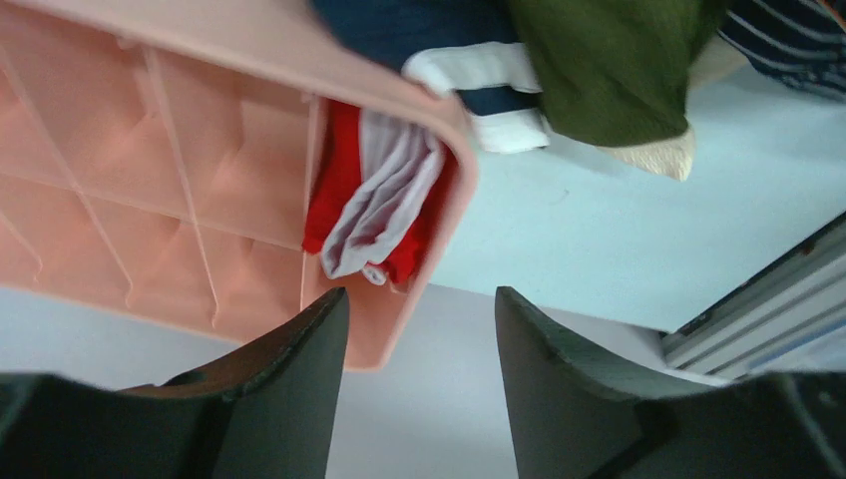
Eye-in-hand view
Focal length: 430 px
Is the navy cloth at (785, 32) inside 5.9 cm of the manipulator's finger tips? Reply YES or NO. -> NO.
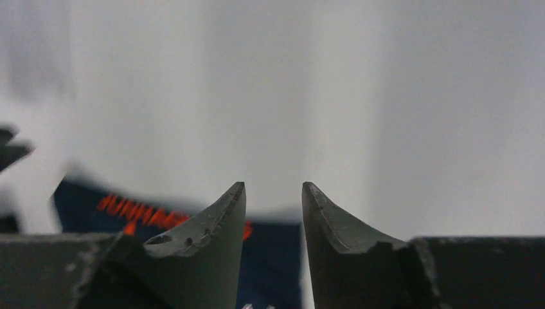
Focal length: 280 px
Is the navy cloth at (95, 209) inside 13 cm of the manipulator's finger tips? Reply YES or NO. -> NO.
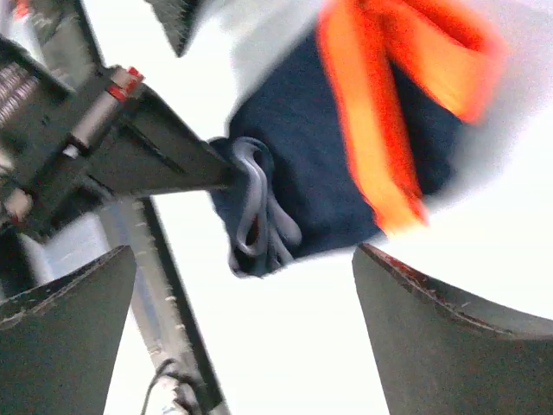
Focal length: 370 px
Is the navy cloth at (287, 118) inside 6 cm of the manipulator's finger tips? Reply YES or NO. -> NO.
